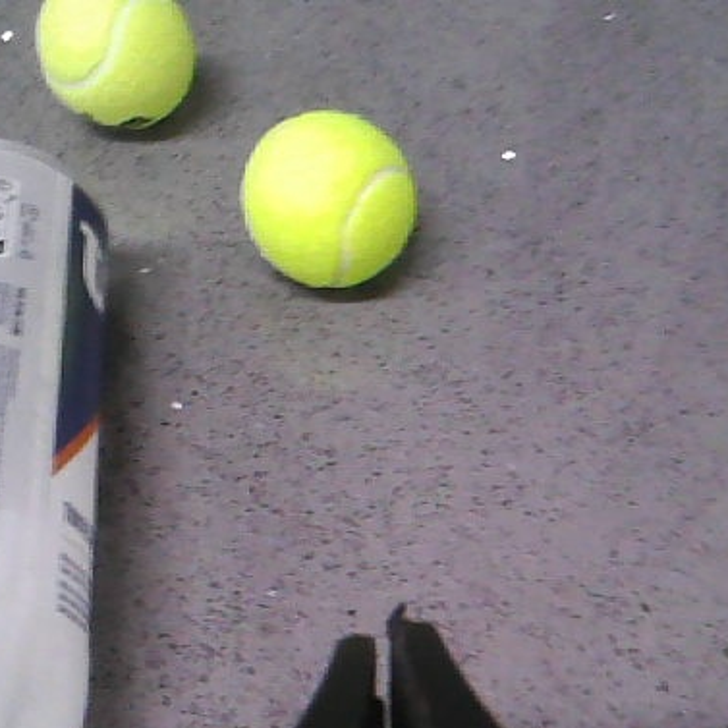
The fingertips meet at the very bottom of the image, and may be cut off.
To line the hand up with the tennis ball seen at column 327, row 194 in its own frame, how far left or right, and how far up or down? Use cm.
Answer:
You'd move 2.1 cm to the left and 3.4 cm up.
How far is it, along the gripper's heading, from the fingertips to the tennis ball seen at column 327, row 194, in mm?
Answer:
Roughly 258 mm ahead of the tips.
